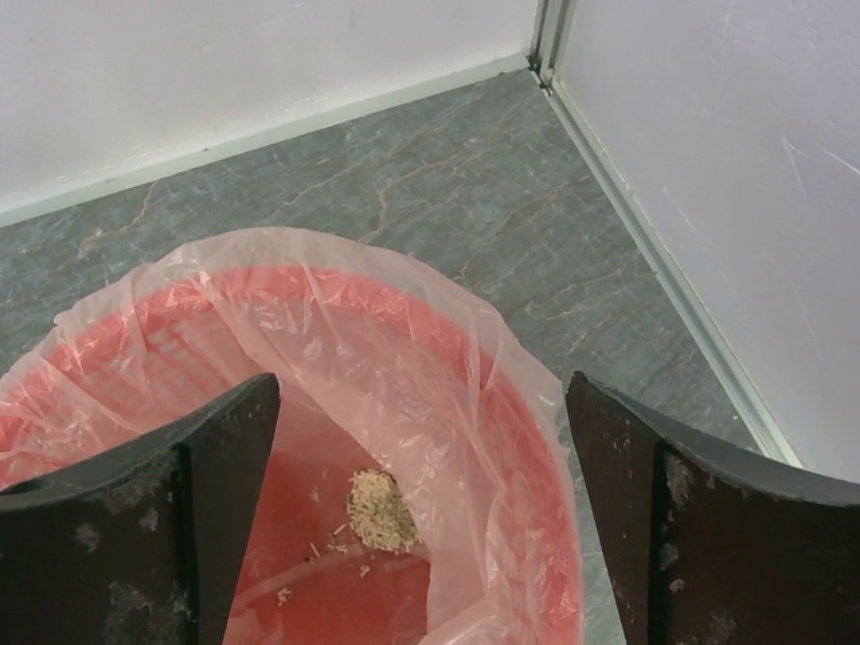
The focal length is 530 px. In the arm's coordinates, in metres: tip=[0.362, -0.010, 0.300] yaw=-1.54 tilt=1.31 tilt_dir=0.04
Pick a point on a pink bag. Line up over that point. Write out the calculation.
Pink bag: at (407, 379)
Going straight down, the gripper lands at: (434, 464)
Error right in the picture ≈ -0.012 m
Error up in the picture ≈ 0.036 m
Picture right, in the arm's axes = (cos(yaw), sin(yaw)) = (cos(-1.54), sin(-1.54)) = (0.031, -1.000)
Picture up, in the arm's axes = (-sin(yaw), cos(yaw)) = (1.000, 0.031)
Move = error right · picture right + error up · picture up = -0.012 · (0.031, -1.000) + 0.036 · (1.000, 0.031) = (0.036, 0.013) m
Goal = tip + move = (0.362, -0.010) + (0.036, 0.013) = (0.398, 0.003) m
Distance to move = √(0.036² + 0.013²) = 0.038 m
Lined up before moving (within 0.02 m)? 0.038 ≥ 0.02, so no
